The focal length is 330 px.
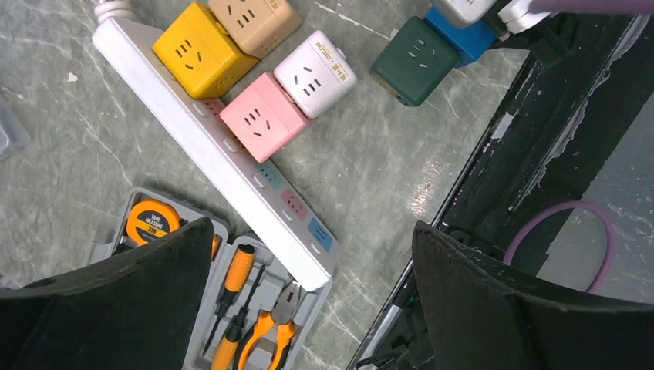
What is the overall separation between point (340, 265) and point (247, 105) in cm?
21.1

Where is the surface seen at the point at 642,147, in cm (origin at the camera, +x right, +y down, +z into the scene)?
(32.7, -4.1, 34.0)

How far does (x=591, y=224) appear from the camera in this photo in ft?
1.183

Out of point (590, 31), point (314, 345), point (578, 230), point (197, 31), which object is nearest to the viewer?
point (197, 31)

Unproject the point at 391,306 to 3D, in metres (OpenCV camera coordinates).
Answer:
(0.079, 0.144, 0.402)

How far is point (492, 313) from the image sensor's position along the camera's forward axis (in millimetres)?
76

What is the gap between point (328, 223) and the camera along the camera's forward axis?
385 mm

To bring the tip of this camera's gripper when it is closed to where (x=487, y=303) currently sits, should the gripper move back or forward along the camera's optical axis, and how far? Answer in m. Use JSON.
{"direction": "back", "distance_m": 0.071}

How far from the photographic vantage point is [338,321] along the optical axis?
0.411 m

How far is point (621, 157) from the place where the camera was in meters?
0.343

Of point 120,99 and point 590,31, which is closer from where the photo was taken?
point 590,31

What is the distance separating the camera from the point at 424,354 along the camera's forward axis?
27.8cm

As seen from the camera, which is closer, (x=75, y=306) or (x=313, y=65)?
(x=75, y=306)

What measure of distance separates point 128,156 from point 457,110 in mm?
371

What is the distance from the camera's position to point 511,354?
0.223 ft

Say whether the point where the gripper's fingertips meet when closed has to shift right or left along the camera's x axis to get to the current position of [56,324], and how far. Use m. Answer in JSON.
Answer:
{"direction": "left", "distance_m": 0.045}

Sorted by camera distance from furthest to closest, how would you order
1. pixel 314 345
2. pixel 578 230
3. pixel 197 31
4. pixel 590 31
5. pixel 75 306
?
pixel 314 345
pixel 578 230
pixel 590 31
pixel 197 31
pixel 75 306

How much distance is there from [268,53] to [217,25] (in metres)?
0.062

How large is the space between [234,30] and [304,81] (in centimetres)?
7.5

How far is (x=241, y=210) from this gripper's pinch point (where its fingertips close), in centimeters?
16.6

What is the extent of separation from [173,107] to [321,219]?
0.192 meters

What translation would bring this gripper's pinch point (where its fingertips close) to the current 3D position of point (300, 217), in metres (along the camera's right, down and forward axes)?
(-0.020, 0.014, 0.188)

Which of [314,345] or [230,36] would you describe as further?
[314,345]

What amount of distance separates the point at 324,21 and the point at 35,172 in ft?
1.254

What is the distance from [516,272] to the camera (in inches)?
3.48

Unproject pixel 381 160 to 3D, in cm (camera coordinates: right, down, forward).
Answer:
(6.0, -2.9, 36.5)

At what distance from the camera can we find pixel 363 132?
36.0 cm
